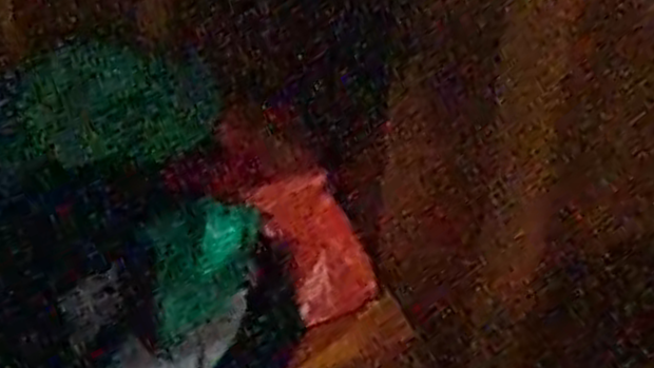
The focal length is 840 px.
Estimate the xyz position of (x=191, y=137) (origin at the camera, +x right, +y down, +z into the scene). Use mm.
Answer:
(-111, -38, 688)

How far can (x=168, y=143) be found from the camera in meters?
0.69

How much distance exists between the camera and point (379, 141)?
0.63 m

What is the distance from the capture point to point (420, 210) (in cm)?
63.6

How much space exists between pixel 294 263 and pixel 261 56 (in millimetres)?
166

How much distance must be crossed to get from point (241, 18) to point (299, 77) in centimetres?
6.4

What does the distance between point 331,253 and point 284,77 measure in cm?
14.4

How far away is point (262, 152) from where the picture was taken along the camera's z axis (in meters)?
0.67

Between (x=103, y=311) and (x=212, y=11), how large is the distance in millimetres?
247

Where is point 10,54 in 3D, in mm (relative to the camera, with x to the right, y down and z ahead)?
(-256, -105, 677)

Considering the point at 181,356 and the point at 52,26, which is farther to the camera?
the point at 52,26

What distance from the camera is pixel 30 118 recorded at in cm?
68.8

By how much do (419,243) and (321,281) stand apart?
85mm

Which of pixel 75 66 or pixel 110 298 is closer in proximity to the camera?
pixel 110 298

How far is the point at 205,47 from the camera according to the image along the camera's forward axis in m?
0.66

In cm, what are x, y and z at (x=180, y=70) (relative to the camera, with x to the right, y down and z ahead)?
(-11.7, -9.2, 67.5)

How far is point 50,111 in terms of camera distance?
2.261ft

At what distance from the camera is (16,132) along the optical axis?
689 mm

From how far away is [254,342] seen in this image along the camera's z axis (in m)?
0.67

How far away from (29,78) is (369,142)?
284 millimetres

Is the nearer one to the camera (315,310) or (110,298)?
(110,298)
